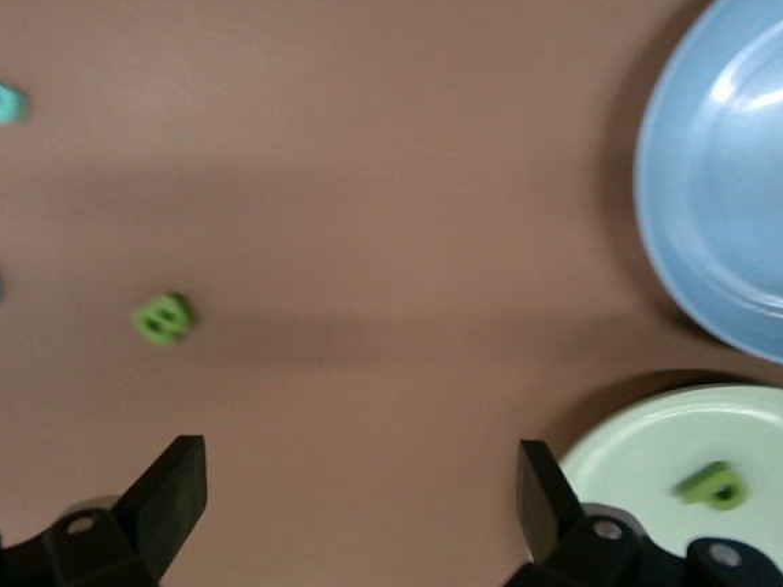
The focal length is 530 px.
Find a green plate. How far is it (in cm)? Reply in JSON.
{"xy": [633, 464], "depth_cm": 29.2}
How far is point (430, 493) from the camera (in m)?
0.320
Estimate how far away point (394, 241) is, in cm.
28.4
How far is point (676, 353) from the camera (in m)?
0.278
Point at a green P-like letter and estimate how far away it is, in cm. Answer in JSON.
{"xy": [717, 487], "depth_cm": 28.2}
